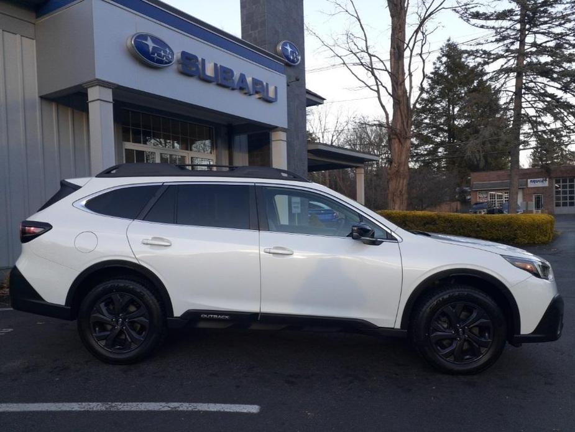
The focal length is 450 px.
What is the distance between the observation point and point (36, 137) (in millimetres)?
8867

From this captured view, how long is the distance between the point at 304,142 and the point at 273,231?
11530 millimetres

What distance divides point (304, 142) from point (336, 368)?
11709mm

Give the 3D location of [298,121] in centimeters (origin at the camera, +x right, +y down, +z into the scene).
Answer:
(35, -314, 1477)

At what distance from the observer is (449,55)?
2544cm

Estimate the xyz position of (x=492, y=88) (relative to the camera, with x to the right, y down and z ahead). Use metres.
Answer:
(10.58, -6.57, 23.05)

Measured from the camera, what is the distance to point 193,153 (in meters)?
12.9

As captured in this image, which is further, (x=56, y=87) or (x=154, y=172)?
(x=56, y=87)

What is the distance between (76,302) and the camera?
4.14 meters

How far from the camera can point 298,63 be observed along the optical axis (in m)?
14.5

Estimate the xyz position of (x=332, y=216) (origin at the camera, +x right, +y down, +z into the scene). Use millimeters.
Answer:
(424, 9, 4168)

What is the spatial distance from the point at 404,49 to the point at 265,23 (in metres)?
4.52

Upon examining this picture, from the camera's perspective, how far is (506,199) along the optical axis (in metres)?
44.7

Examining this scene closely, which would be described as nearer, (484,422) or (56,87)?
(484,422)

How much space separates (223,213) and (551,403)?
3.06 meters

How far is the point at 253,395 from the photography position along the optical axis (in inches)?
139

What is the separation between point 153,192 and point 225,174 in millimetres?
701

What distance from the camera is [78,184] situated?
14.2 ft

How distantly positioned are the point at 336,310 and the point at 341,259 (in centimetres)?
45

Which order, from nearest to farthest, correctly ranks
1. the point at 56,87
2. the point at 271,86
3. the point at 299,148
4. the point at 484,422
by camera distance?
1. the point at 484,422
2. the point at 56,87
3. the point at 271,86
4. the point at 299,148

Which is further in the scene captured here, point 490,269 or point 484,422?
point 490,269

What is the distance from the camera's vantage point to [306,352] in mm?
4484

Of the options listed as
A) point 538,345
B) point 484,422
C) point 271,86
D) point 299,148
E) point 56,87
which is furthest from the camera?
point 299,148
